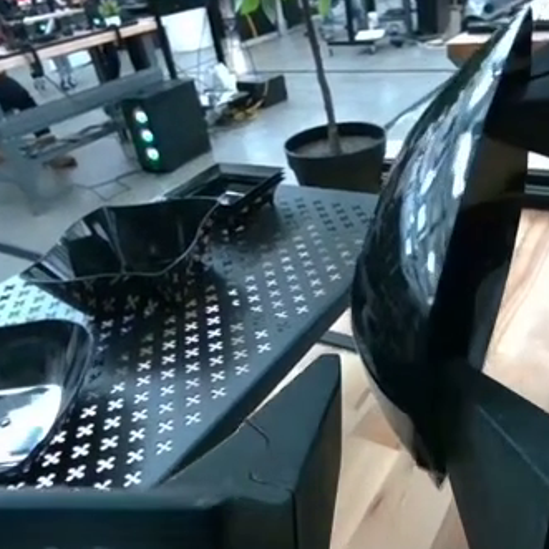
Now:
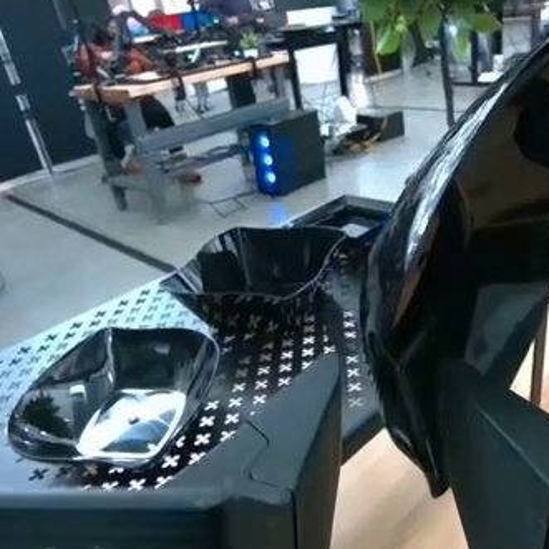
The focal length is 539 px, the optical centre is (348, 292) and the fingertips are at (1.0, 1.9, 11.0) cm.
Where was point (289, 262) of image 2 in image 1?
[165, 238]
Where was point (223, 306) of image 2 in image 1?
[95, 290]
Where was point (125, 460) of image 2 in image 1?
out of view
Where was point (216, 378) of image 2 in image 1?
[94, 366]
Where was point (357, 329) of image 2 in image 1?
[243, 298]
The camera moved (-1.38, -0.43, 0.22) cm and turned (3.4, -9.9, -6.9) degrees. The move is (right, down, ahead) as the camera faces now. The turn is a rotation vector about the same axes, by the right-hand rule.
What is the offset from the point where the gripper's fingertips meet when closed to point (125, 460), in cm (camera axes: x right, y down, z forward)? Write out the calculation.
In image 1: out of view, so can't triangulate
Depth by eye ≈ 20.6 cm
Right of the camera = (x − centre x) × depth ÷ focal length = (125 − 348) × 20.6 ÷ 539 = -8.5 cm
Down from the camera = (y − centre y) × depth ÷ focal length = (460 − 292) × 20.6 ÷ 539 = 6.4 cm
From the fingertips = (right, down, depth) − fingertips = (-8.5, 6.4, 20.6) − (1.0, 1.9, 11.0) = (-9.5, 4.5, 9.6) cm
Would the fingertips close on that exact spot? no
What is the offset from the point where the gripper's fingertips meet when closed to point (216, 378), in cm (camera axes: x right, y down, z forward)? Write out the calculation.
In image 1: (94, 366)
Lens distortion: small
With the camera's turn undone = (94, 366) rotated by (-3.4, 9.9, 6.9) degrees = (190, 369)
Shift in x = 190 − 216 = -26 px
Pixels from centre = 190 − 348 = -158 px
Depth = (focal length × move right − pixels from centre × move ahead) ÷ shift = (539 × (-1.38) − (-158) × 0.22) ÷ (-26) = (-743.82 − (-34.76)) ÷ (-26) = -709.06 ÷ (-26) = 27.3 cm
Right of the camera = (x − centre x) × depth ÷ focal length = (216 − 348) × 27.3 ÷ 539 = -6.7 cm
Down from the camera = (y − centre y) × depth ÷ focal length = (378 − 292) × 27.3 ÷ 539 = 4.4 cm
From the fingertips = (right, down, depth) − fingertips = (-6.7, 4.4, 27.3) − (1.0, 1.9, 11.0) = (-7.7, 2.5, 16.3) cm
Would the fingertips close on that exact spot? no
